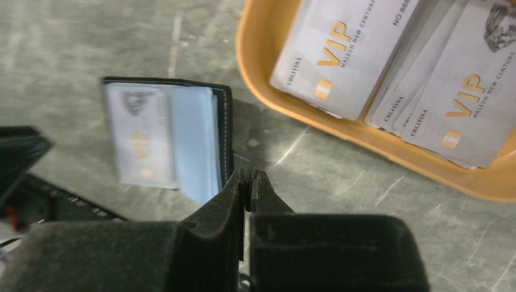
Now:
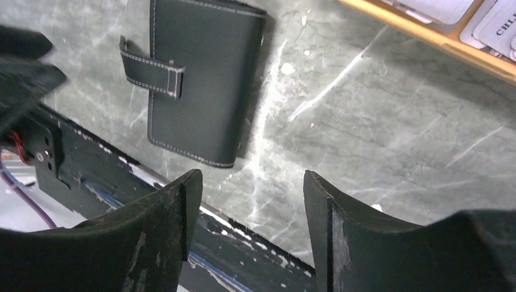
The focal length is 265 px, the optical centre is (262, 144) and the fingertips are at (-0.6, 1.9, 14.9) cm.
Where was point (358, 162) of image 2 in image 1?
[314, 207]
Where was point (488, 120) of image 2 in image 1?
[394, 171]
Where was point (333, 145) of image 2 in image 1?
[294, 196]
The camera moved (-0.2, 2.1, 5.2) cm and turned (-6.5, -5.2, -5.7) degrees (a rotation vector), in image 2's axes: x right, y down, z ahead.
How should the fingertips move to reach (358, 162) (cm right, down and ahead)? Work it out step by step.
Match in image 1: (314, 207)
Lens distortion: small
With the camera's turn undone = (314, 207) rotated by (6.5, 5.2, 5.7) degrees = (333, 183)
Disparity in x = 333 - 358 = -25 px
Pixels from centre = 333 - 262 = 71 px
Depth = (focal length * move right - pixels from centre * move ahead) / disparity = (265 * (-0.2) - 71 * 5.2) / (-25) = (-53 - 369.2) / (-25) = -422.2 / (-25) = 16.9 cm
Right of the camera = (x - centre x) * depth / focal length = (358 - 262) * 16.9 / 265 = 6.1 cm
Down from the camera = (y - centre y) * depth / focal length = (162 - 144) * 16.9 / 265 = 1.1 cm
Offset = (right, down, depth) - fingertips = (6.1, 1.1, 16.9) - (-0.6, 1.9, 14.9) = (6.7, -0.8, 2.0) cm
Between the fingers? no
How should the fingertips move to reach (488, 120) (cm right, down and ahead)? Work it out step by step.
Match in image 1: (394, 171)
Lens distortion: small
With the camera's turn undone = (394, 171) rotated by (6.5, 5.2, 5.7) degrees = (422, 156)
Disparity in x = 422 - 488 = -66 px
Pixels from centre = 422 - 262 = 160 px
Depth = (focal length * move right - pixels from centre * move ahead) / disparity = (265 * (-0.2) - 160 * 5.2) / (-66) = (-53 - 832) / (-66) = -885 / (-66) = 13.4 cm
Right of the camera: about 11.6 cm
Down from the camera: about -1.3 cm
Offset = (right, down, depth) - fingertips = (11.6, -1.3, 13.4) - (-0.6, 1.9, 14.9) = (12.2, -3.2, -1.5) cm
Between the fingers? no
